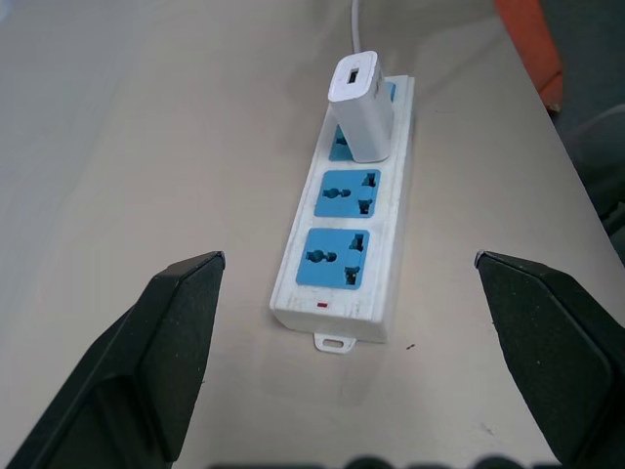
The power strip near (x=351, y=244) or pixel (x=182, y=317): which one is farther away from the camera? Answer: The power strip near (x=351, y=244)
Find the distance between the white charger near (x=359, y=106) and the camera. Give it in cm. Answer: 19 cm
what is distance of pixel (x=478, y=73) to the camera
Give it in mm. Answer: 271 mm
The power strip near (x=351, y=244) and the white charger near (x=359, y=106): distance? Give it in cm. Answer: 7 cm
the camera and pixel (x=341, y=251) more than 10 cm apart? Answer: Yes
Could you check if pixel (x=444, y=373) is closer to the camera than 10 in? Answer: Yes
